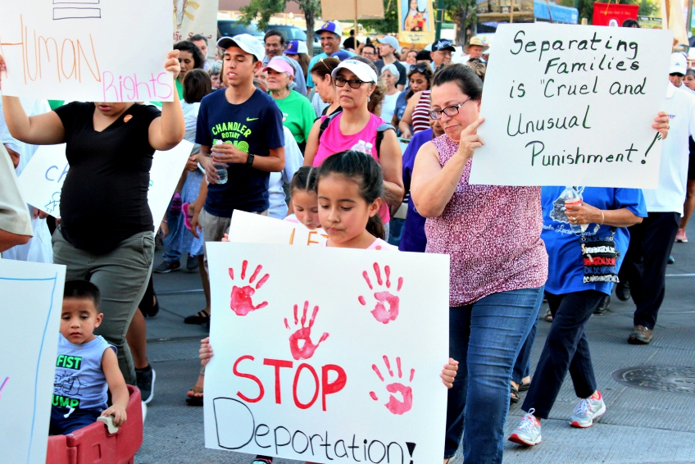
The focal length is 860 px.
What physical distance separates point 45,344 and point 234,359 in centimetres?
76

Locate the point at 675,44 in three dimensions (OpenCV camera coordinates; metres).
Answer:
(3.57, -2.04, 9.45)

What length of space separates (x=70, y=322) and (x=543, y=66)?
2.21 m

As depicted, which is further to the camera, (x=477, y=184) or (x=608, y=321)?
(x=608, y=321)

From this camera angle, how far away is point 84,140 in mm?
4073

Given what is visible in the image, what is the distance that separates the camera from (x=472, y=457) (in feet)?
12.0

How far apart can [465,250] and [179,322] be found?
392cm

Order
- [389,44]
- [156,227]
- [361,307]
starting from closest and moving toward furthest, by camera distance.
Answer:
[361,307]
[156,227]
[389,44]

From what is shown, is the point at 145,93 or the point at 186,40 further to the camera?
the point at 186,40

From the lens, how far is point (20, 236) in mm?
2747

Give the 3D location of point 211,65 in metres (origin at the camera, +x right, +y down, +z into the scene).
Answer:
(-1.43, -1.74, 9.02)

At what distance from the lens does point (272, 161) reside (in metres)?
5.23

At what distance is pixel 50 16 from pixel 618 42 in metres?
2.42

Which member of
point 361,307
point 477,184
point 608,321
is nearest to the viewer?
point 361,307

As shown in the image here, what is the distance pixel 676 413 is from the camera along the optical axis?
202 inches

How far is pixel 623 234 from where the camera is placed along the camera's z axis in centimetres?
465

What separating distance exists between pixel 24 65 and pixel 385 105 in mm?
6006

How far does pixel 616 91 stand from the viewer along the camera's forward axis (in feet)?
11.6

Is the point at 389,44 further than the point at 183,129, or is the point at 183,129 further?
the point at 389,44

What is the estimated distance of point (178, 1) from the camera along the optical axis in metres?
9.51

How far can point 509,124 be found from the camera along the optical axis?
11.2 feet

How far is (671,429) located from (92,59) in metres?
3.64

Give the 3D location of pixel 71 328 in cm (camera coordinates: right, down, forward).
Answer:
(-115, 40, 355)
